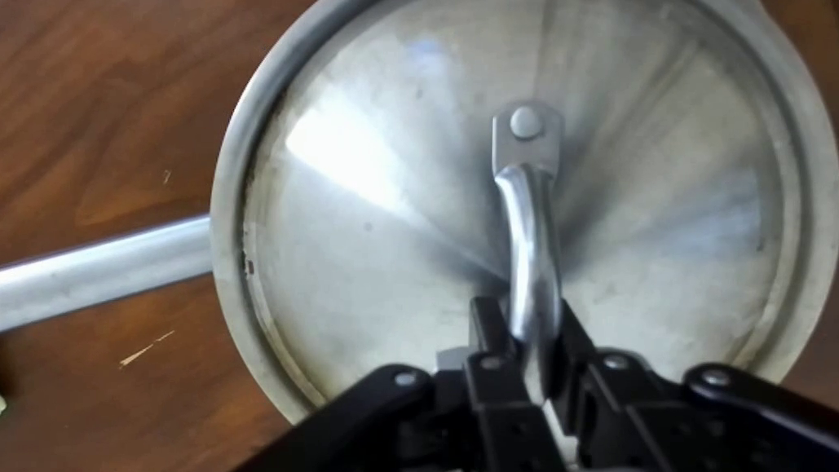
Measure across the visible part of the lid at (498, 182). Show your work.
Actual size ≈ 18.5 cm
Edge pixels: (212, 207), (835, 153)
Apparent size = √((835 − 212)² + (207 − 153)²) = 625 px
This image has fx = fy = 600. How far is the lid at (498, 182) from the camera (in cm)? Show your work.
Distance from the camera = focal length × actual size / apparent size = 600 × 18.5 / 625 = 17.8 cm
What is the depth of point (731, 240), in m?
0.18
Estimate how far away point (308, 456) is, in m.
0.10
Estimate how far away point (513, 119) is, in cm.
16.8
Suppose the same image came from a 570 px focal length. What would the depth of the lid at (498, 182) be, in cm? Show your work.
Distance from the camera = focal length × actual size / apparent size = 570 × 18.5 / 625 = 16.9 cm
